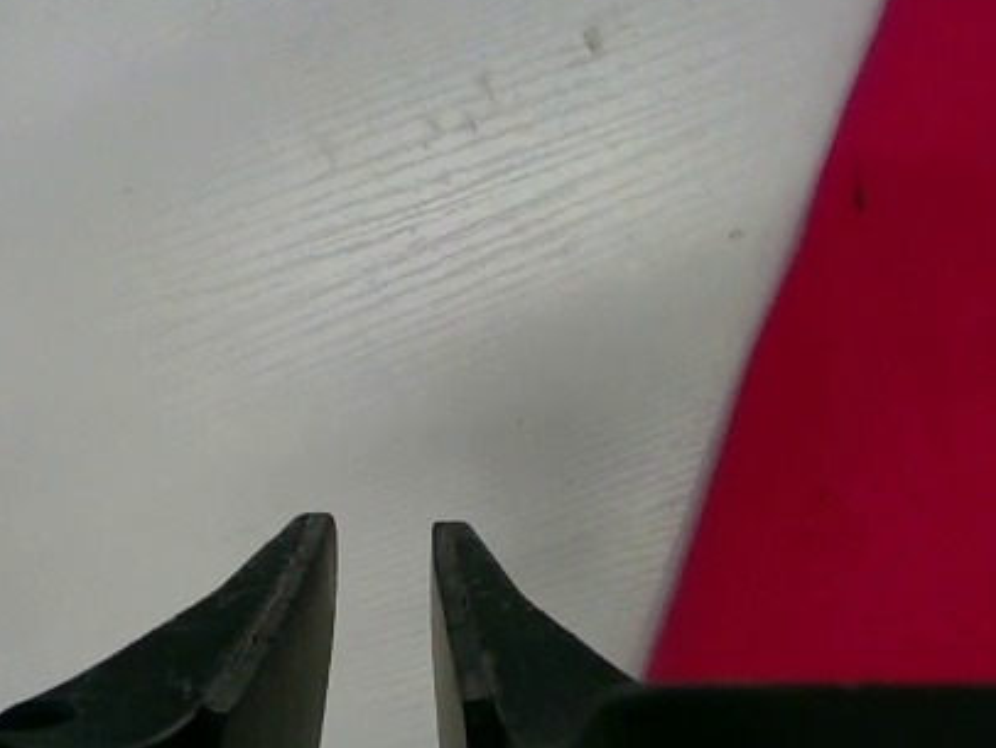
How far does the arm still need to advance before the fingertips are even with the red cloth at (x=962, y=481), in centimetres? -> 6.6
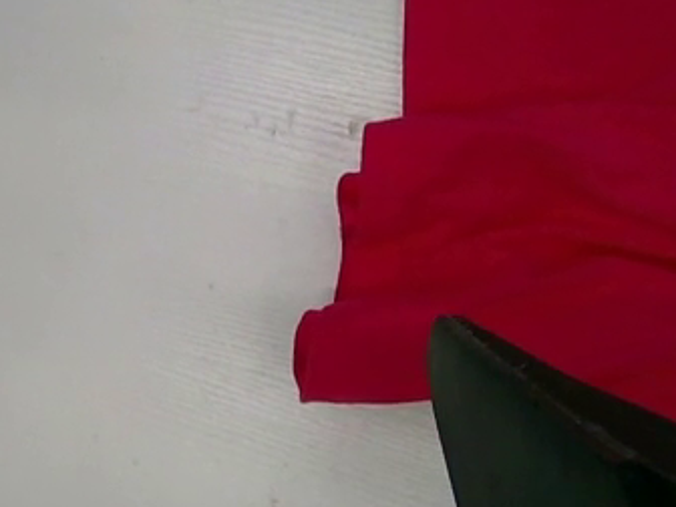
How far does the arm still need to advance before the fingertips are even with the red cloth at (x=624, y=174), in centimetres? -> 13.7
